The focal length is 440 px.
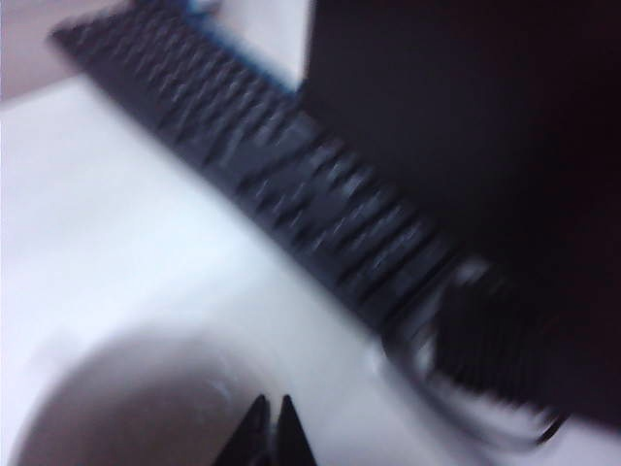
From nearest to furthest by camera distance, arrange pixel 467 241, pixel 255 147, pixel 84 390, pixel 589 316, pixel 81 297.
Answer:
pixel 589 316 → pixel 467 241 → pixel 84 390 → pixel 81 297 → pixel 255 147

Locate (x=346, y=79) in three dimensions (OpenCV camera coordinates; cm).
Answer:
(1.7, -8.6, 25.0)

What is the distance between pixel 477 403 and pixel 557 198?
149 millimetres

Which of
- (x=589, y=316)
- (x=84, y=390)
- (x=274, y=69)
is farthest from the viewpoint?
(x=274, y=69)

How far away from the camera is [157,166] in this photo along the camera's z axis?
0.370m

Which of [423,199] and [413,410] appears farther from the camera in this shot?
[413,410]

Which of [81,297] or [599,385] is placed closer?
[599,385]

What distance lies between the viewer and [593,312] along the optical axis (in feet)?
0.640

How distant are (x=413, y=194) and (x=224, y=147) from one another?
175mm

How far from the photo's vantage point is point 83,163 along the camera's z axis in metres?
0.364

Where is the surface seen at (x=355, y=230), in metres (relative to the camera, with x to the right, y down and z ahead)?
(0.028, -0.001, 0.315)

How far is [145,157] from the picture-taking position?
375mm

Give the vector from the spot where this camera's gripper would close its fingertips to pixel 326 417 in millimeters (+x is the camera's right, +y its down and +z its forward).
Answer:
(15, 73, 165)

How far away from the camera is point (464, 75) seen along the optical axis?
0.624 feet

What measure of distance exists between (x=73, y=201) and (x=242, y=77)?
0.186 m

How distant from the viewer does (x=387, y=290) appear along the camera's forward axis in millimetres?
286

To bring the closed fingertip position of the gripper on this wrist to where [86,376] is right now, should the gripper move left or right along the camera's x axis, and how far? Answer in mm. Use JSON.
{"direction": "left", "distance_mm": 125}

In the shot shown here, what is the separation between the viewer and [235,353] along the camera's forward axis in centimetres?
27.8

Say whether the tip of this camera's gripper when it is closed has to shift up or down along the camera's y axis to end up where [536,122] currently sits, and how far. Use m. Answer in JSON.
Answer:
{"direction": "up", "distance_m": 0.080}

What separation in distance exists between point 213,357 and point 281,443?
20.3 centimetres

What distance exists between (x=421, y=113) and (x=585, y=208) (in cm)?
8.5

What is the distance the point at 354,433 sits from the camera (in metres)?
0.258

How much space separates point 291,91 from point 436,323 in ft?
0.816

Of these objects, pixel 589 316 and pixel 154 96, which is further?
pixel 154 96

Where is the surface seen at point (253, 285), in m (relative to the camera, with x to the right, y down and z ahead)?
(-0.044, 0.038, 0.310)

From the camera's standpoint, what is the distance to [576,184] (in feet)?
0.572

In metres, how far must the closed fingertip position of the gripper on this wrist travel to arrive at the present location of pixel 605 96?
0.147
